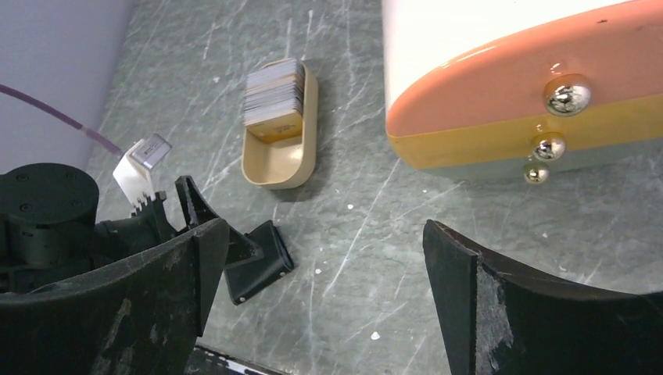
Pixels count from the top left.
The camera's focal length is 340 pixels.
The side of the gripper that the tan tray near (279, 162) is on is the left.
Along where the gripper points, the separation between its tips and the tan tray near (279, 162) is 27 cm.
